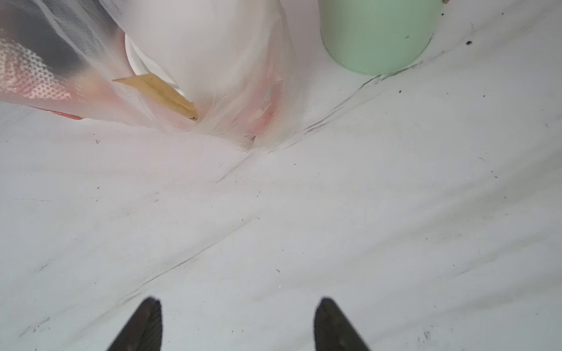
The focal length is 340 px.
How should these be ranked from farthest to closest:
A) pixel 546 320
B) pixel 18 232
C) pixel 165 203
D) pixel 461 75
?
pixel 18 232, pixel 165 203, pixel 461 75, pixel 546 320

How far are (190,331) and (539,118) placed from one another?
352 millimetres

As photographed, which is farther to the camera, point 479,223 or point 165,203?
point 165,203

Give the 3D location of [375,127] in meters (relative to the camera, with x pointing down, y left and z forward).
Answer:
(-0.045, -0.085, 0.326)

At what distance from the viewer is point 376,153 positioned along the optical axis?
32.3 cm

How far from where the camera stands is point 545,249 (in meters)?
0.29

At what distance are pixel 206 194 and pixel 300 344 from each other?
0.15 metres

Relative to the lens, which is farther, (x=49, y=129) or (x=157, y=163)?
(x=49, y=129)

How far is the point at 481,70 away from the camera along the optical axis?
1.036 feet

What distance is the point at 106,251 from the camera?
1.177 ft

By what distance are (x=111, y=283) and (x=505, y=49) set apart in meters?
0.43

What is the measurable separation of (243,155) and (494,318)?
0.24 m

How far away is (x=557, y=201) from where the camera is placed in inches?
11.68

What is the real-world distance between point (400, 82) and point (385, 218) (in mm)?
119

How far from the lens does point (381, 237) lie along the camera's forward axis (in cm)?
31.5

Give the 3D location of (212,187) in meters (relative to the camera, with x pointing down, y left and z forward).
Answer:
(0.010, 0.074, 0.346)

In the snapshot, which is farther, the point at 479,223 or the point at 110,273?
the point at 110,273

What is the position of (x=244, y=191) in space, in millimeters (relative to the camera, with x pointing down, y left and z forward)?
(13, 39, 340)

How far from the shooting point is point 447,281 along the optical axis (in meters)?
0.30

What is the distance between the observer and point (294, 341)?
317 mm

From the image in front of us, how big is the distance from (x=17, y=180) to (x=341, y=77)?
415mm

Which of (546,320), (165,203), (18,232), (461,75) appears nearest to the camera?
(546,320)

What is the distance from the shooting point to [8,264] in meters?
0.38
